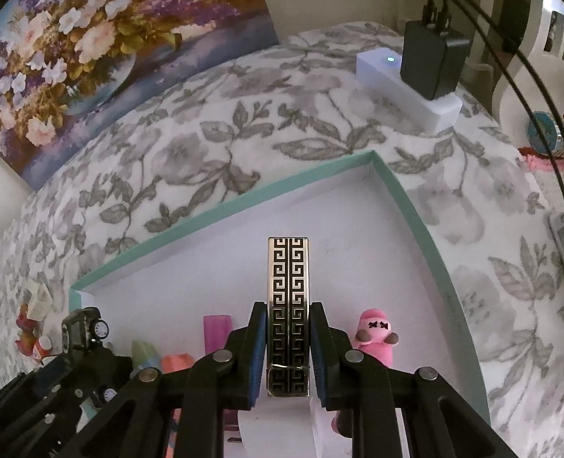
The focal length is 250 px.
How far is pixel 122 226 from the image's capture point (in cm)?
21.4

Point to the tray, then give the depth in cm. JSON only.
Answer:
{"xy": [220, 212], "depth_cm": 16.3}

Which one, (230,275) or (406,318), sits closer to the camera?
(406,318)

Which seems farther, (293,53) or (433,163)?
(293,53)

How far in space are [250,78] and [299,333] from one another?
28.7cm

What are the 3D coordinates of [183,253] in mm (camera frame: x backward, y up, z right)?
(-180, -19, -77)

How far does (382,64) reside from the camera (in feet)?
0.627

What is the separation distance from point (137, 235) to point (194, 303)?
97 mm

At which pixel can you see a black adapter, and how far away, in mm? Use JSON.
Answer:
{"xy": [433, 58], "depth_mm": 126}

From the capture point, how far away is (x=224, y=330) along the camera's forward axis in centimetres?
14.5

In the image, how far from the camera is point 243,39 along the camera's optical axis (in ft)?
0.901

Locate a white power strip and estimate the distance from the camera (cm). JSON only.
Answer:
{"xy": [406, 89], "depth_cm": 17.5}

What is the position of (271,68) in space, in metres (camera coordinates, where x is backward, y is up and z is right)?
(-0.264, 0.204, -0.014)

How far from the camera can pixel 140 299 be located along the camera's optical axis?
175mm

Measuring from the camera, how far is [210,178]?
20.9 centimetres

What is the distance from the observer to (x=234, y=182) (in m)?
0.201

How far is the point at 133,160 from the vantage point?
0.252 m

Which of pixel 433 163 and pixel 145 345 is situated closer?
pixel 145 345

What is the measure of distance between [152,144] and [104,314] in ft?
0.643

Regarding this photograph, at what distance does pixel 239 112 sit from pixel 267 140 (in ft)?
0.198
